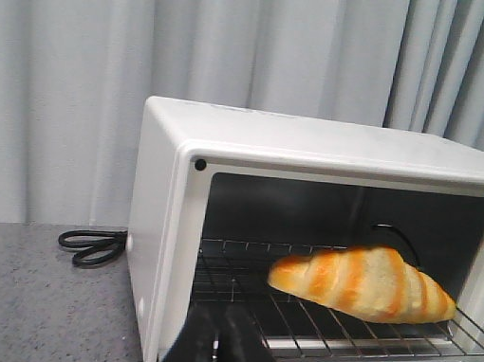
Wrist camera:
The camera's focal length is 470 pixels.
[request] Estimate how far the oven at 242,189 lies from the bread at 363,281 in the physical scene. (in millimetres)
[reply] Just about 220 millimetres.
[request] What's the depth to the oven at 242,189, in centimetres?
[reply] About 55.4 centimetres from the camera.
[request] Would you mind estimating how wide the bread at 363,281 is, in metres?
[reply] Probably around 0.058 metres.
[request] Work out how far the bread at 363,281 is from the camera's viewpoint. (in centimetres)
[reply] I'd say 36.8 centimetres.
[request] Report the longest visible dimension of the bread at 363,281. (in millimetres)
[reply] 137 millimetres, roughly.
